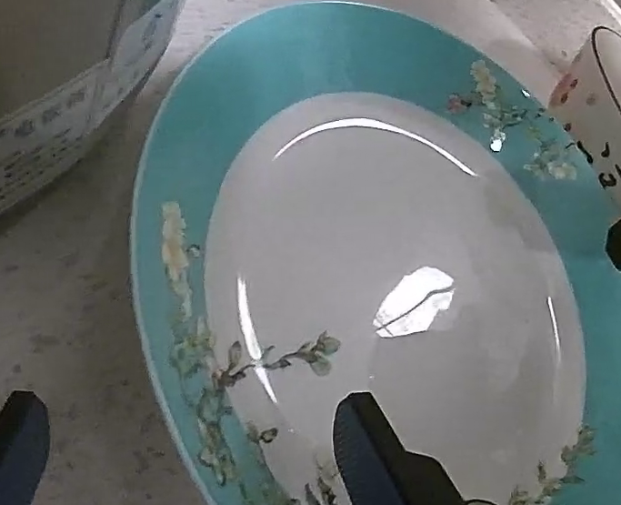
Please tell me whether point (542, 449) or point (548, 1) is farther from the camera. Answer: Point (548, 1)
Please tell me whether point (503, 451) or point (489, 184) is farther from the camera. Answer: Point (489, 184)
Please tell me whether point (285, 459) or point (541, 340) is farther from the camera. Answer: Point (541, 340)
distance point (285, 459) and point (489, 184)
(Unit: cm) Answer: Approx. 11.2 centimetres
how far is it point (503, 451) to point (548, 1)
(Unit: cm) Answer: Approx. 22.6 centimetres
